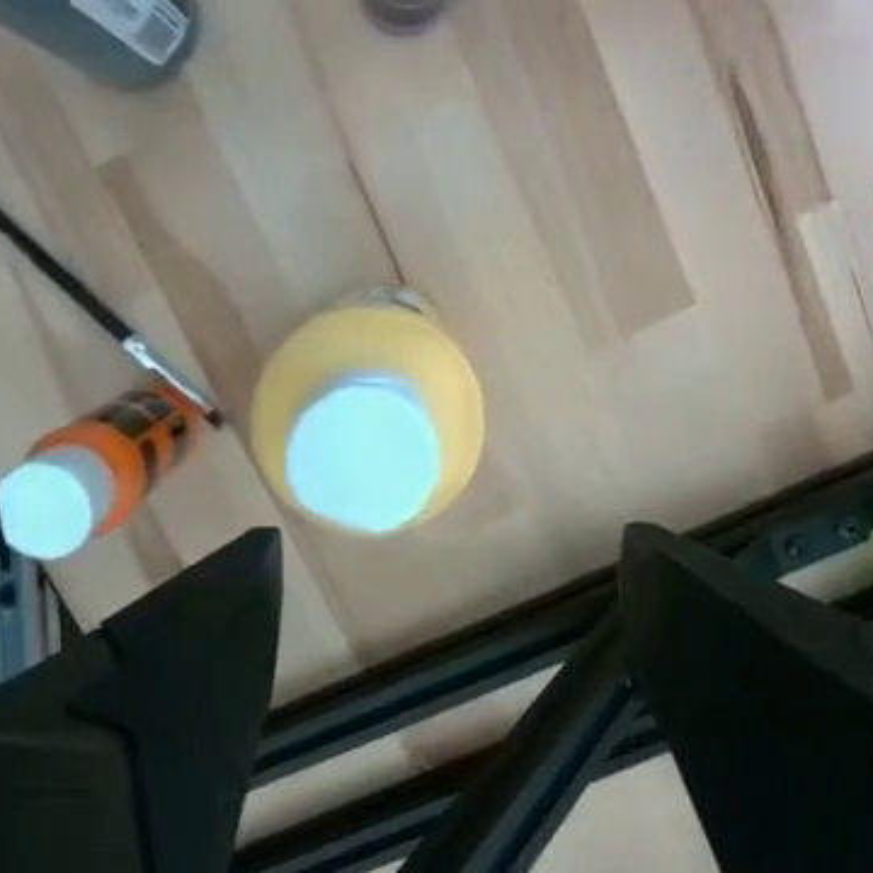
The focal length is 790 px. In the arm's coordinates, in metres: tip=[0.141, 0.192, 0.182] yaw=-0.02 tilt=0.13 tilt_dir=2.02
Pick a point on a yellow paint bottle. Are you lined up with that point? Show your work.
Yellow paint bottle: pixel (364, 420)
Spot straight below the gripper: (464, 460)
Error right in the picture ≈ -0.018 m
Error up in the picture ≈ 0.013 m
Picture right, in the arm's axes = (cos(yaw), sin(yaw)) = (cos(-0.02), sin(-0.02)) = (1.000, -0.020)
Picture up, in the arm's axes = (-sin(yaw), cos(yaw)) = (0.020, 1.000)
Move = error right · picture right + error up · picture up = -0.018 · (1.000, -0.020) + 0.013 · (0.020, 1.000) = (-0.018, 0.013) m
Goal = tip + move = (0.141, 0.192) + (-0.018, 0.013) = (0.123, 0.205) m
Distance to move = √((-0.018)² + 0.013²) = 0.022 m
Lined up (within 0.02 m)? 0.022 ≥ 0.02, so no
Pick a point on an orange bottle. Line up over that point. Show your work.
Orange bottle: pixel (69, 495)
Spot straight below the gripper: (464, 460)
Error right in the picture ≈ -0.104 m
Error up in the picture ≈ -0.023 m
Picture right, in the arm's axes = (cos(yaw), sin(yaw)) = (cos(-0.02), sin(-0.02)) = (1.000, -0.020)
Picture up, in the arm's axes = (-sin(yaw), cos(yaw)) = (0.020, 1.000)
Move = error right · picture right + error up · picture up = -0.104 · (1.000, -0.020) + (-0.023) · (0.020, 1.000) = (-0.104, -0.021) m
Goal = tip + move = (0.141, 0.192) + (-0.104, -0.021) = (0.037, 0.171) m
Distance to move = √((-0.104)² + (-0.021)²) = 0.106 m
Already lined up (within 0.02 m)? 0.106 ≥ 0.02, so no
